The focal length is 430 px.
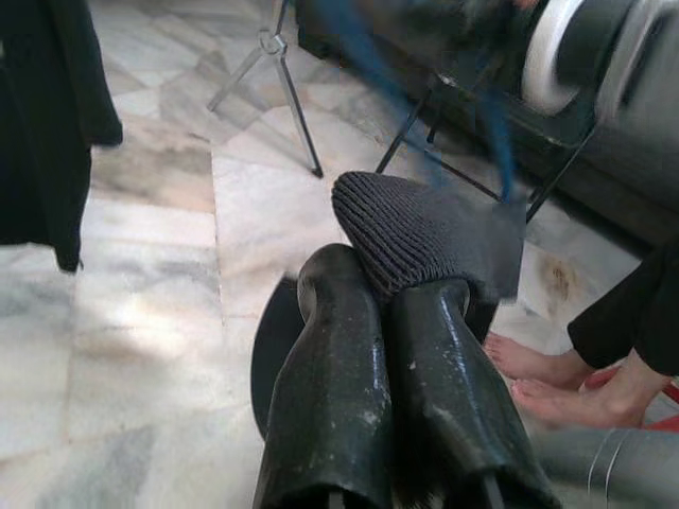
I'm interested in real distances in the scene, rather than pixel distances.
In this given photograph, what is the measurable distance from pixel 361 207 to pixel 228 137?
126.7 centimetres

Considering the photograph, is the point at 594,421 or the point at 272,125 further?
the point at 272,125

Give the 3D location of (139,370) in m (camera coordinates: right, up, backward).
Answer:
(-0.381, -0.217, -0.805)

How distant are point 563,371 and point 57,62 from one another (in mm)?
1069

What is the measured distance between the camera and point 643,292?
0.794m

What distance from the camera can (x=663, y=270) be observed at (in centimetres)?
75.0

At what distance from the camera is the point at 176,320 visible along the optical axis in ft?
2.886

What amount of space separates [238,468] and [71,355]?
378 millimetres

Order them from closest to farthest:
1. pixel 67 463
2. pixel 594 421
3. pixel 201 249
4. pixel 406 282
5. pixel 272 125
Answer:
pixel 406 282
pixel 67 463
pixel 594 421
pixel 201 249
pixel 272 125

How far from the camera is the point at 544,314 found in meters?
1.104

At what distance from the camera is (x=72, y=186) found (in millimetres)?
571

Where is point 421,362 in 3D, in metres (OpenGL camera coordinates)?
(0.012, -0.015, -0.061)

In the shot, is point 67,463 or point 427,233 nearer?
point 427,233

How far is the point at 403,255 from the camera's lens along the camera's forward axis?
81 mm

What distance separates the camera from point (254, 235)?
105.7 cm

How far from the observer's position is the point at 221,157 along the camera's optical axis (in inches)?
47.42

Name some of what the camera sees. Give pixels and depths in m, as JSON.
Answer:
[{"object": "dark knit garment", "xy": [423, 228], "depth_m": 0.085}]

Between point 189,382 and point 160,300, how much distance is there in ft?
0.632
